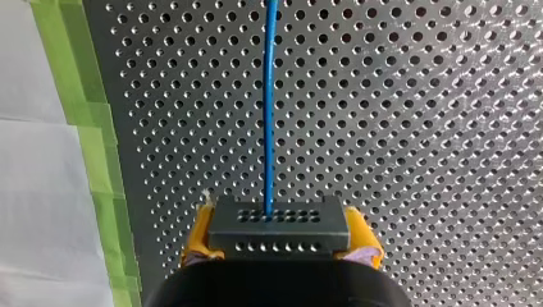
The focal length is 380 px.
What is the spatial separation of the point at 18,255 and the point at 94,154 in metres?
0.230

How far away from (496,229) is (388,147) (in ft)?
0.506

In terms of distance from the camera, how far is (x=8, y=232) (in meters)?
0.508

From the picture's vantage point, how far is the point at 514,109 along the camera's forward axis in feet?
1.157

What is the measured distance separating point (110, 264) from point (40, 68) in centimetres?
25.2

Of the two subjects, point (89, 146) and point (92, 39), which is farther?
point (89, 146)

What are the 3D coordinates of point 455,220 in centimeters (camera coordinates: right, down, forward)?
(19.5, 6.0, 41.4)

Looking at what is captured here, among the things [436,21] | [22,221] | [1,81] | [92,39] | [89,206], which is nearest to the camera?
[436,21]

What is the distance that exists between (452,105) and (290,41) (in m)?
0.162

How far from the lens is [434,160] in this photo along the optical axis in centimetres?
38.4

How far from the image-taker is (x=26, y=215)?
48.5 cm

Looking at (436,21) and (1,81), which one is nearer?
(436,21)

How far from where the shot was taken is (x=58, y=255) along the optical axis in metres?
0.508

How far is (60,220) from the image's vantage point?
47.7cm

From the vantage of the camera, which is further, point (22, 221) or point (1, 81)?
point (22, 221)

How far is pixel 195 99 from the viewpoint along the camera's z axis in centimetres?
37.8

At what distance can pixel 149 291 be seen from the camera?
51.2 cm

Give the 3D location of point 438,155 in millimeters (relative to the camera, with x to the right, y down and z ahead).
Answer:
(163, -9, 381)

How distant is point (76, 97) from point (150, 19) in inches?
4.60

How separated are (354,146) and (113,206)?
0.931ft

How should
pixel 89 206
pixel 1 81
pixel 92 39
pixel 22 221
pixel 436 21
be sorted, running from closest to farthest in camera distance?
pixel 436 21 → pixel 92 39 → pixel 1 81 → pixel 89 206 → pixel 22 221

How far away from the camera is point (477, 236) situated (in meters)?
0.425

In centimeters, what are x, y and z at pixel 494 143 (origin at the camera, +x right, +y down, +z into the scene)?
(21.2, -2.0, 37.0)
